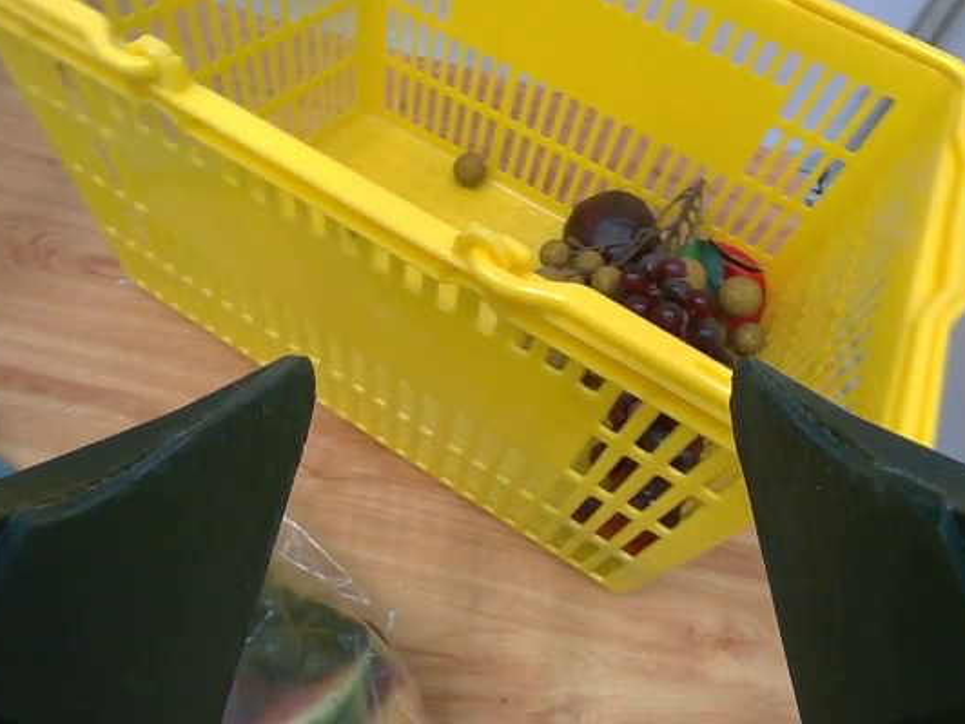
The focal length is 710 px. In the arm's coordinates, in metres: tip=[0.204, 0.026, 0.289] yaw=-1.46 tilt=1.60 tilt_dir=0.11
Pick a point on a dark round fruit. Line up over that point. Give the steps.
Dark round fruit: pixel (610, 222)
Spot straight below the gripper: (416, 672)
Error right in the picture ≈ 0.099 m
Error up in the picture ≈ 0.283 m
Picture right, in the arm's axes = (cos(yaw), sin(yaw)) = (cos(-1.46), sin(-1.46)) = (0.111, -0.994)
Picture up, in the arm's axes = (-sin(yaw), cos(yaw)) = (0.994, 0.111)
Move = error right × picture right + error up × picture up = 0.099 × (0.111, -0.994) + 0.283 × (0.994, 0.111) = (0.292, -0.067) m
New position = tip + move = (0.204, 0.026) + (0.292, -0.067) = (0.496, -0.041) m
Distance to move = √(0.292² + (-0.067)²) = 0.300 m
Already lined up (within 0.02 m)? 0.300 ≥ 0.02, so no
